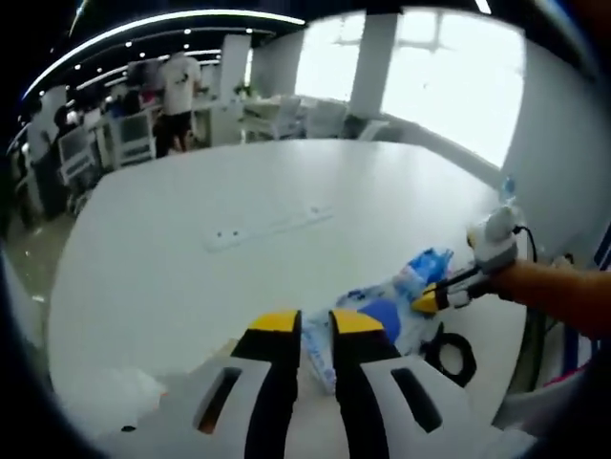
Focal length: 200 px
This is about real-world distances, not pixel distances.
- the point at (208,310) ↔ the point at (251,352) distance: 9.1 inches.
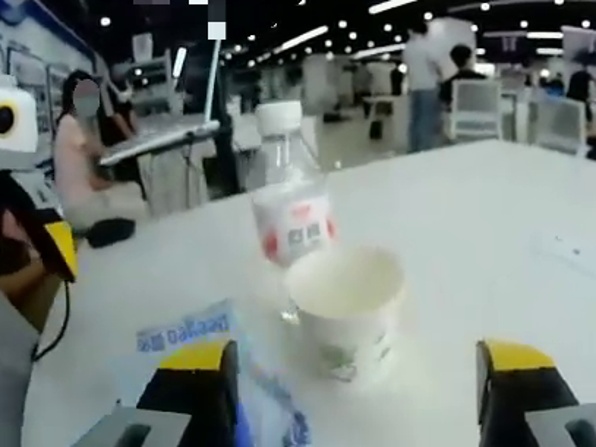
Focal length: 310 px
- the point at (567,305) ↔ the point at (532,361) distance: 8.3 inches.
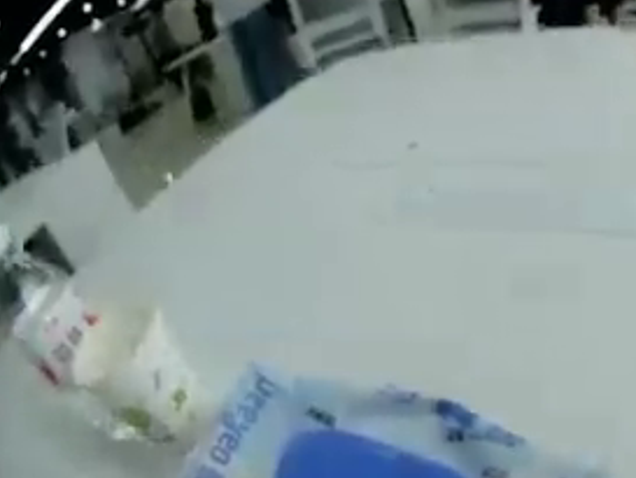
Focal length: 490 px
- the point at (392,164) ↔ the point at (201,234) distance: 8.9 inches.
